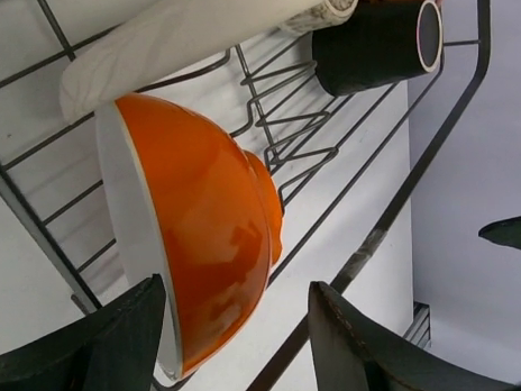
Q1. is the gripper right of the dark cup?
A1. No

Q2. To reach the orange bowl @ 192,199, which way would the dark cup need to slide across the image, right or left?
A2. Left

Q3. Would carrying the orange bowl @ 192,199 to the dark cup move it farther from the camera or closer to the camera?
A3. Farther

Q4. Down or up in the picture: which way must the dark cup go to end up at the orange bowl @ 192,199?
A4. Down

